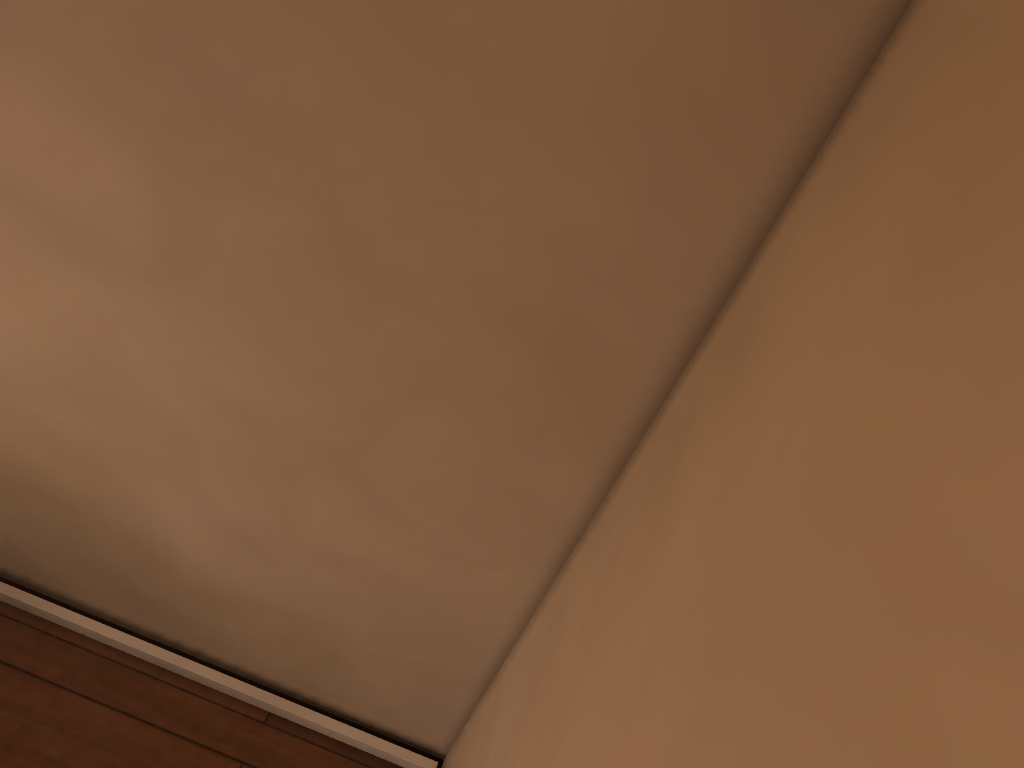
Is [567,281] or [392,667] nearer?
[567,281]

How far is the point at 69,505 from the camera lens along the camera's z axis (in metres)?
1.755

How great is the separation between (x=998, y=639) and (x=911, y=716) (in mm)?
48

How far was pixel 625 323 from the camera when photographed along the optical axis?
0.889 m

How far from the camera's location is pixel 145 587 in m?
1.983

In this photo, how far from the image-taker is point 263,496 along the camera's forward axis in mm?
1447

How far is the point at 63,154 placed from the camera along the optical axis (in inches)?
38.21

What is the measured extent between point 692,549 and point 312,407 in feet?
2.577

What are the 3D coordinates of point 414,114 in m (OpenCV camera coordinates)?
(-0.109, -0.300, 0.780)

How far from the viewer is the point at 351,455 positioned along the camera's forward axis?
1.258 meters

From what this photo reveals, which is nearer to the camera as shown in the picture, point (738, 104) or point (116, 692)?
point (738, 104)

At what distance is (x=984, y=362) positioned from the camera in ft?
0.984

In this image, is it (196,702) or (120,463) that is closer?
(120,463)

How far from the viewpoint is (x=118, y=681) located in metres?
2.173

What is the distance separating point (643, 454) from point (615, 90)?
477 millimetres

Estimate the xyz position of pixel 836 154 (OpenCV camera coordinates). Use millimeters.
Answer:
(289, -205, 625)

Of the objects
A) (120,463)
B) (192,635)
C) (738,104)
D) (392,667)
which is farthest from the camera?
(192,635)

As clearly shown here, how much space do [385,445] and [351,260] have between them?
37.6 centimetres

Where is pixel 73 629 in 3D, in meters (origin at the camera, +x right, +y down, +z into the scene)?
(-1.393, 0.780, 2.227)

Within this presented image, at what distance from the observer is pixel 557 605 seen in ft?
3.909

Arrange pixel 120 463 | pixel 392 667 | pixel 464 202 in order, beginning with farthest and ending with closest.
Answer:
pixel 392 667 > pixel 120 463 > pixel 464 202

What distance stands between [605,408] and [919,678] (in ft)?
2.425

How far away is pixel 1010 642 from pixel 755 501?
0.871ft
